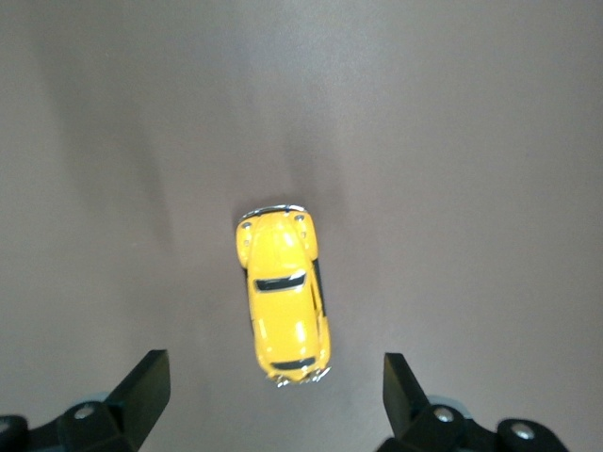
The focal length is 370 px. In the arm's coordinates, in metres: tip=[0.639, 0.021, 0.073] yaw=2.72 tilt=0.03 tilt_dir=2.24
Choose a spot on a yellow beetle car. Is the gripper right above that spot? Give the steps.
Yellow beetle car: pixel (277, 244)
Spot straight below the gripper: (282, 326)
Offset right in the picture ~ -0.002 m
Offset up in the picture ~ 0.045 m
Picture right, in the arm's axes = (cos(yaw), sin(yaw)) = (cos(2.72), sin(2.72)) = (-0.912, 0.409)
Picture up, in the arm's axes = (-sin(yaw), cos(yaw)) = (-0.409, -0.912)
Move = offset right * picture right + offset up * picture up = -0.002 * (-0.912, 0.409) + 0.045 * (-0.409, -0.912) = (-0.017, -0.042) m
Target = tip + move = (0.639, 0.021) + (-0.017, -0.042) = (0.622, -0.021) m
Length of the move = sqrt((-0.017)**2 + (-0.042)**2) = 0.045 m
Lined up (within 0.02 m)? 0.045 >= 0.02, so no
